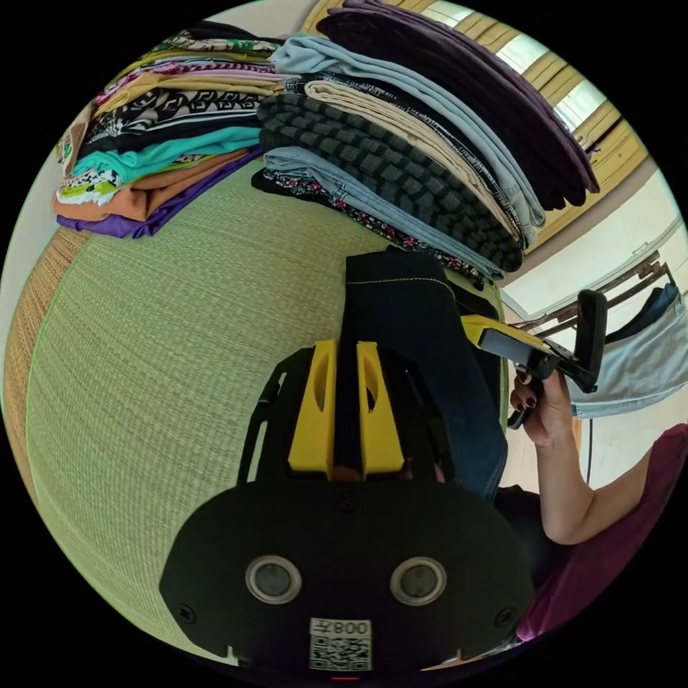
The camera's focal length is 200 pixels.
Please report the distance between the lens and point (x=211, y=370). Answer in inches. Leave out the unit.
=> 7.2
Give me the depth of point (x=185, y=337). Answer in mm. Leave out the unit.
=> 183
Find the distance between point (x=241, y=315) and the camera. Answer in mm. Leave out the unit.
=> 206
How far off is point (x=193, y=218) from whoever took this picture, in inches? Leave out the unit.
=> 8.9
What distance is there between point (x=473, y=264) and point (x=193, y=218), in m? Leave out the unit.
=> 0.492
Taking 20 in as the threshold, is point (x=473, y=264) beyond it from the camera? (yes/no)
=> no
